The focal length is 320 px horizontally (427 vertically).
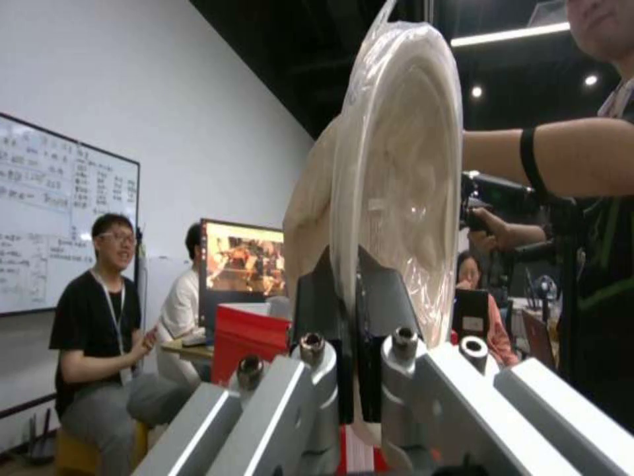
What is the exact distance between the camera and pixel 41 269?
2.08 metres

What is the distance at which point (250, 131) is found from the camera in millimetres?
4409

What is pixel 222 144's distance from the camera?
12.704ft

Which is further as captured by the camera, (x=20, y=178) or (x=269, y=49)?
(x=269, y=49)

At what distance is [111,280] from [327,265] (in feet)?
6.32

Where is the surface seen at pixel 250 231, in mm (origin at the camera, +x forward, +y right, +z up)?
(1532, -310, 32)

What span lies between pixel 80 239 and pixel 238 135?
7.282 feet

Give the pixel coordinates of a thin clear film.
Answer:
(390, 165)

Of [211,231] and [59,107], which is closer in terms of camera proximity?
[211,231]

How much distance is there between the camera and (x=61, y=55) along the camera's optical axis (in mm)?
2237

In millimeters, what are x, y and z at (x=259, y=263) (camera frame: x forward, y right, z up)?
(1536, -270, -84)

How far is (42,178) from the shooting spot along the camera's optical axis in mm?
2060

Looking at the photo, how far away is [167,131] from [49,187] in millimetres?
1192

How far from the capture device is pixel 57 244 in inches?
84.96

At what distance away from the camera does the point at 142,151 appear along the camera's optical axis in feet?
9.41

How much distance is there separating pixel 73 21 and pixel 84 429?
2125 mm

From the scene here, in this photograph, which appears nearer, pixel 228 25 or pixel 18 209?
pixel 18 209

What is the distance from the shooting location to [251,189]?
4.45 meters
